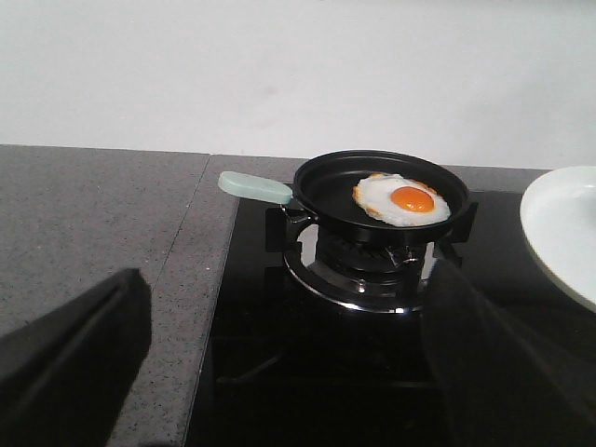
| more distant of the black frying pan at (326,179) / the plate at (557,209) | the black frying pan |
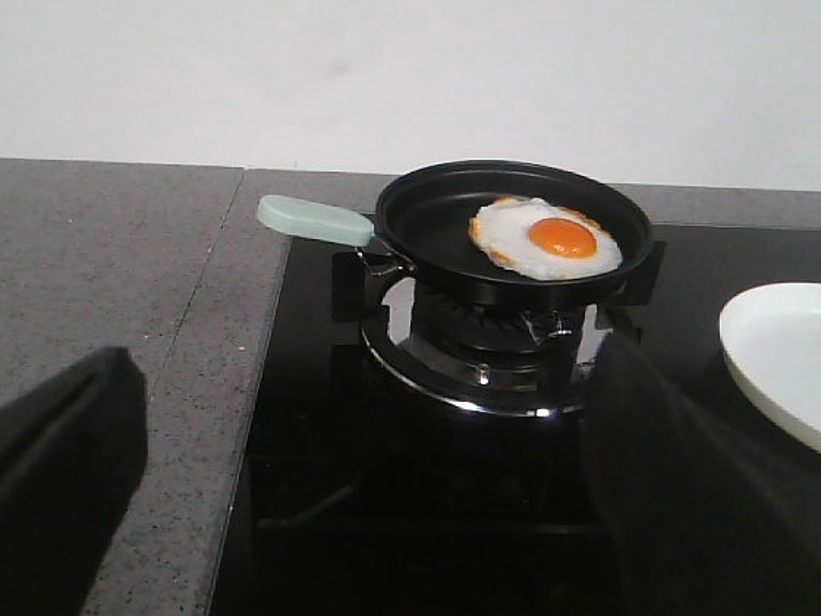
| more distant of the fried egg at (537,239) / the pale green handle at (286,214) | the fried egg |
